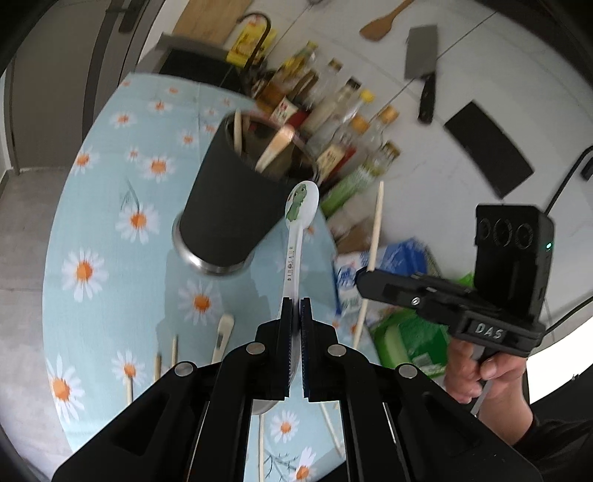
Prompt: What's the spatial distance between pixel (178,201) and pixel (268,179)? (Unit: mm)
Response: 192 mm

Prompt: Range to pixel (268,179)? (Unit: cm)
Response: 16.5 cm

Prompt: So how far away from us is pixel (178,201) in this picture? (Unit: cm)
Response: 28.8 cm

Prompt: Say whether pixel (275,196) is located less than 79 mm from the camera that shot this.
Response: no

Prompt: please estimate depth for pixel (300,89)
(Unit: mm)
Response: 469 mm

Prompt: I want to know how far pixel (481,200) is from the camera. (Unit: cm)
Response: 28.3 cm

